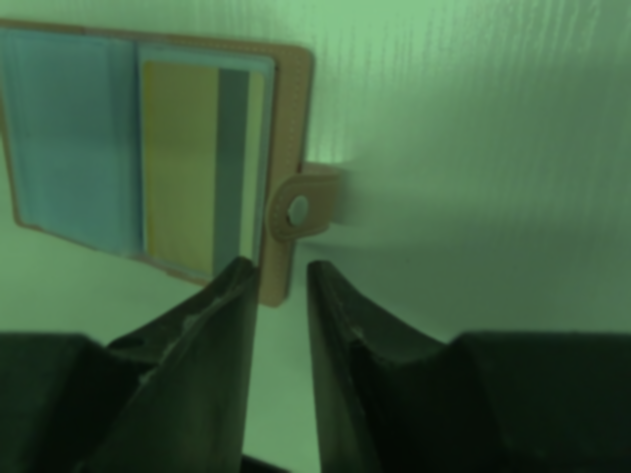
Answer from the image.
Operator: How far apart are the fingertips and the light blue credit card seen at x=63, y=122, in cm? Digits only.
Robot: 12.1
